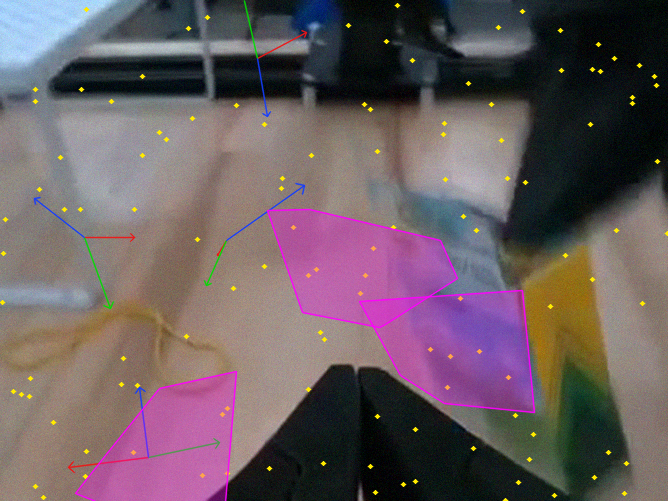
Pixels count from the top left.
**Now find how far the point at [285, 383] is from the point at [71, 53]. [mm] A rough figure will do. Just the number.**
197

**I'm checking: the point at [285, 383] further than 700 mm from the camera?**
No.

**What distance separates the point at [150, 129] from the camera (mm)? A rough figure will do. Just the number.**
560

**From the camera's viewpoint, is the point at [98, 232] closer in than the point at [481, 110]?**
Yes.

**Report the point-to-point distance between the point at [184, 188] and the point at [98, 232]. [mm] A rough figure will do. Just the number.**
77

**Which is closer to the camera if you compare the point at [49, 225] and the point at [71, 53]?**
point at [71, 53]

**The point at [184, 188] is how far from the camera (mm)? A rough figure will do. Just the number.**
468

